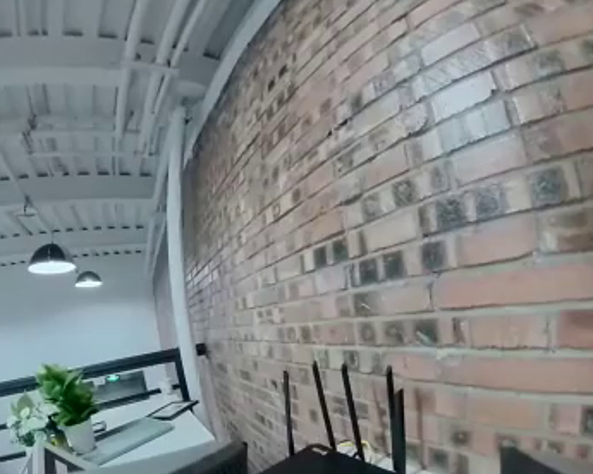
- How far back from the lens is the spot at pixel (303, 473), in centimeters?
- That's 33.2 cm.
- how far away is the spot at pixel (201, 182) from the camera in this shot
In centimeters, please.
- About 167.3 cm.
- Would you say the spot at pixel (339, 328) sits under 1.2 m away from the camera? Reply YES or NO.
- YES.
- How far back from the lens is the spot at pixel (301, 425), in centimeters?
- Estimated at 65.1 cm.
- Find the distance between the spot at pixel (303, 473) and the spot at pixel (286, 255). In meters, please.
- approx 0.541 m
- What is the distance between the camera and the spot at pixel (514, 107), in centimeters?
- The camera is 28.0 cm from the spot at pixel (514, 107).
